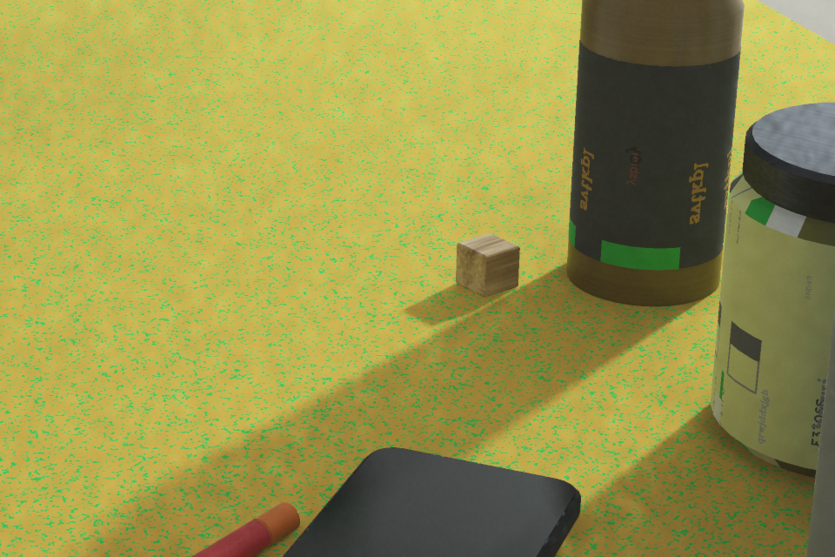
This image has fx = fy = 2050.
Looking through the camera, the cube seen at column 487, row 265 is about 77cm away.
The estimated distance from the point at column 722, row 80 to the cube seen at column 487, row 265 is 11cm.
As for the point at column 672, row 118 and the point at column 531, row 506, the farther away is the point at column 672, row 118.
